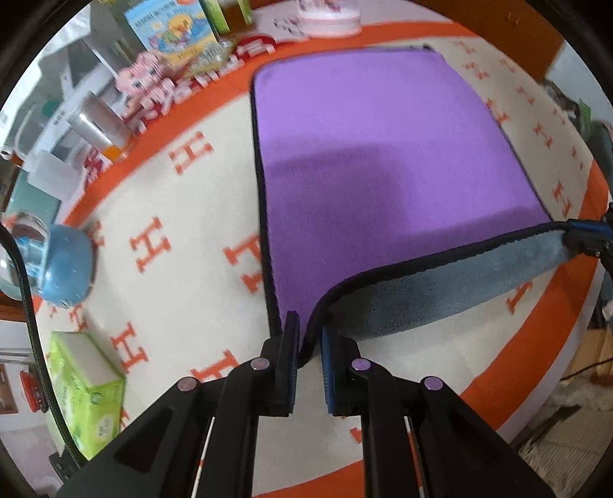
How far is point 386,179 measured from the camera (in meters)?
0.179

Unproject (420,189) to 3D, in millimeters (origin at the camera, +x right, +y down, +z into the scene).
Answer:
(97, -58, 174)

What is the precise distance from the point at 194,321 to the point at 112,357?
13.4cm

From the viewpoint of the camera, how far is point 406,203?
0.173 m

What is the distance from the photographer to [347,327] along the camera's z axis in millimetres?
133

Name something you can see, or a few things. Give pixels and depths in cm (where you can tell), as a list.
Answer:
- grey underside (441, 291): 12.4 cm
- purple towel (383, 172): 18.0 cm
- green tissue pack (84, 383)
- blue snow globe (58, 261)

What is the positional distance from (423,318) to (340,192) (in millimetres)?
113

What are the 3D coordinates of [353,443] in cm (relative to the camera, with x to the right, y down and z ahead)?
(3.9, 14.6, 14.3)

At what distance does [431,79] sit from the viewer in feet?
0.653

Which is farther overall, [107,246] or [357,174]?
[107,246]

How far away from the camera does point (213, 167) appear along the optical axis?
0.206 meters

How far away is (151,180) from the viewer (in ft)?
0.705

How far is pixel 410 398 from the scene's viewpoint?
0.062 m

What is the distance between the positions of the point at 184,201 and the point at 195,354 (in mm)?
141

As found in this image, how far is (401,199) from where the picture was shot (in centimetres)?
17.4

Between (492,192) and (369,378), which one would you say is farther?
(492,192)

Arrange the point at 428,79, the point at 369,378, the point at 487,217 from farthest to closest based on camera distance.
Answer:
the point at 428,79
the point at 487,217
the point at 369,378

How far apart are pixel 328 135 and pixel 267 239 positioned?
11.0 cm
